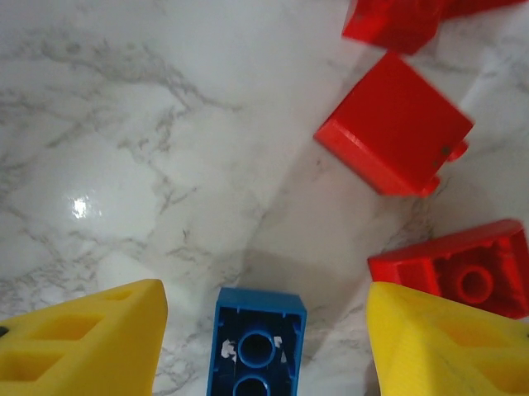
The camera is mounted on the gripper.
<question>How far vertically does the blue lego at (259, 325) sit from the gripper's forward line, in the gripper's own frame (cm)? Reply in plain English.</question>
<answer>Target offset 2.2 centimeters down.</answer>
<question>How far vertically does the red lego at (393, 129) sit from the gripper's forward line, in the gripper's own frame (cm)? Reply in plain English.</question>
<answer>Target offset 4.0 centimeters up.</answer>
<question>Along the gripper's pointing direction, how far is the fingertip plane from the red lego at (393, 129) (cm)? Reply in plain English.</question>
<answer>3.5 centimeters forward.</answer>
